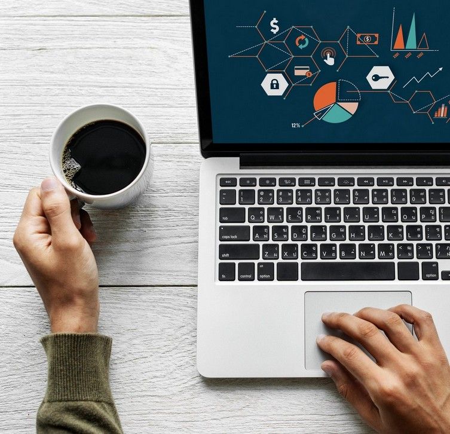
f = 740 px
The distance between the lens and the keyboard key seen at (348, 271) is 0.73 m.
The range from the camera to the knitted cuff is 0.70 m.
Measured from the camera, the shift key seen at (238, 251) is 0.73 m away.
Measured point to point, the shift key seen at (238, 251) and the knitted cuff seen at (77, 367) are 0.19 m apart.
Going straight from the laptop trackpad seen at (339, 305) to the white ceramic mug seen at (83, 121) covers 0.31 m.
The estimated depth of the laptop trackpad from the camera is 0.73 m.
